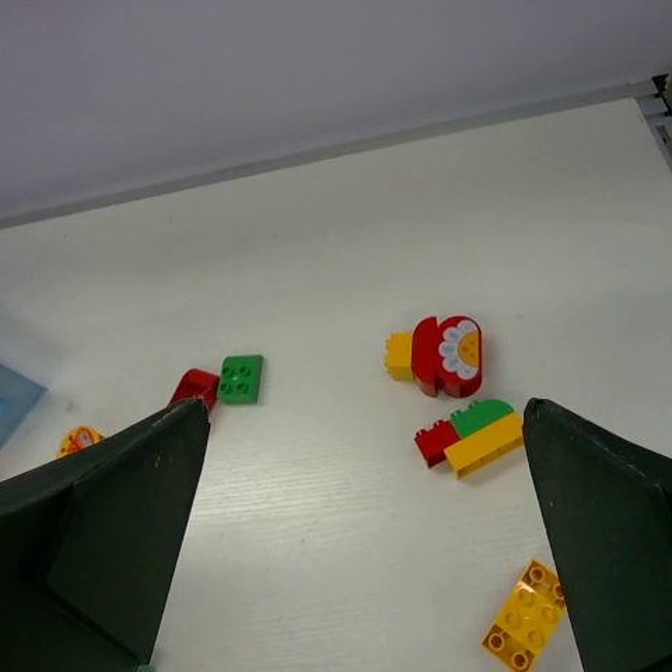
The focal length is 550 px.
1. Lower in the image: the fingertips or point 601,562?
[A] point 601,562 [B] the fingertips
[A] point 601,562
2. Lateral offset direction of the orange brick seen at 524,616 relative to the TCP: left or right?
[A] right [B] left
[A] right
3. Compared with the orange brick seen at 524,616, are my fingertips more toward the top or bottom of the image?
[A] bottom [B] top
[B] top
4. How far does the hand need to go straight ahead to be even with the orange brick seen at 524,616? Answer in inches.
0.4 inches
